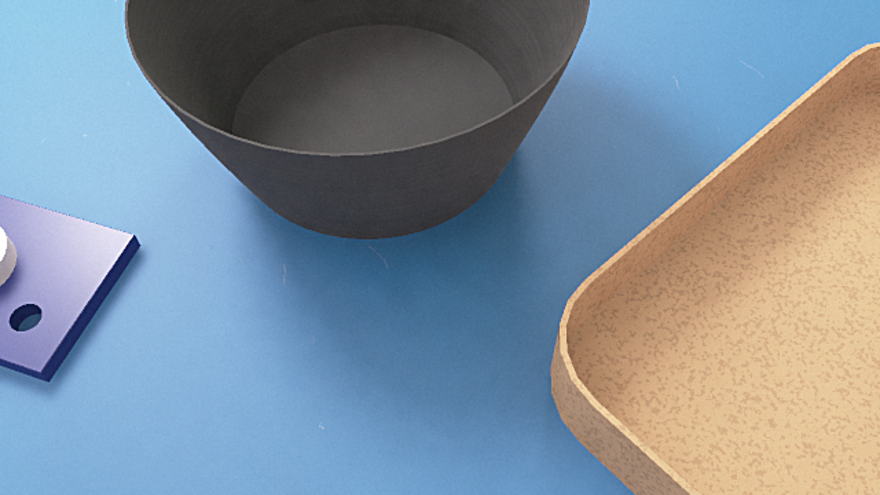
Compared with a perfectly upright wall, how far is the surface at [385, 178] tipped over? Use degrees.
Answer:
15°
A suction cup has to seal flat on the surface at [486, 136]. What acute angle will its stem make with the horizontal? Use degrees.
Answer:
13°
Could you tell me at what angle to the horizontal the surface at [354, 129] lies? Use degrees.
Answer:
0°
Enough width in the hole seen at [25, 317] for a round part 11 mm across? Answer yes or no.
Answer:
yes
